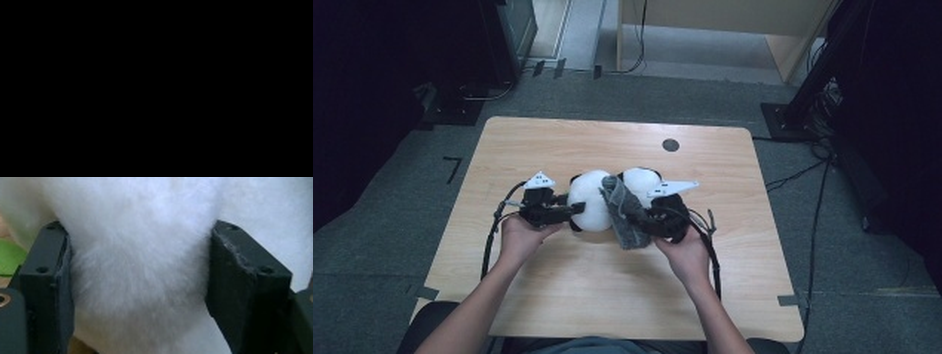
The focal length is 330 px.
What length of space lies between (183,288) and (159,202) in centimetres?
2.8

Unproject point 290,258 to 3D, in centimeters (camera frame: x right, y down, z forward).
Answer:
(4.8, -0.3, 12.9)

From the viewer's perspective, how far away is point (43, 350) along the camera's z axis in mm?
77

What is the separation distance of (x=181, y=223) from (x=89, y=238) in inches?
1.04

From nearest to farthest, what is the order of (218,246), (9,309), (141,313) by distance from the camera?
(9,309), (218,246), (141,313)

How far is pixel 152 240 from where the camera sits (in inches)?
4.16

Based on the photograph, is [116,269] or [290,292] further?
[116,269]

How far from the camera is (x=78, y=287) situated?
0.308ft

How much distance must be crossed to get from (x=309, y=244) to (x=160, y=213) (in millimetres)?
63

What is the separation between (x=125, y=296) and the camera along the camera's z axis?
0.11 metres

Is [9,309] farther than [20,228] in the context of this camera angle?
No

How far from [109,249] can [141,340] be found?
1.41 inches

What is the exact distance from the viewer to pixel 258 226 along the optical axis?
121 millimetres

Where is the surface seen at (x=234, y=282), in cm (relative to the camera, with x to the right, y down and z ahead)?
(1.8, 0.4, 8.4)

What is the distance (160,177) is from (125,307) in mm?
43

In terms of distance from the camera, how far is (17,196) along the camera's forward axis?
0.10 metres

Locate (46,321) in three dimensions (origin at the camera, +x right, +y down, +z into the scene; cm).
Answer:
(-2.5, 1.3, 7.4)

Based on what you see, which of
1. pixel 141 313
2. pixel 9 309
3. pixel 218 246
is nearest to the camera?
pixel 9 309

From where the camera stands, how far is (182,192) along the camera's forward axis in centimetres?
10.6

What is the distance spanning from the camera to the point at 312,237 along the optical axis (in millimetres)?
135

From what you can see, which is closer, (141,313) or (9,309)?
(9,309)

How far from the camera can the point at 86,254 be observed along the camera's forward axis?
0.303 ft

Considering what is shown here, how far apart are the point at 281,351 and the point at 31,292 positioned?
5.7 centimetres
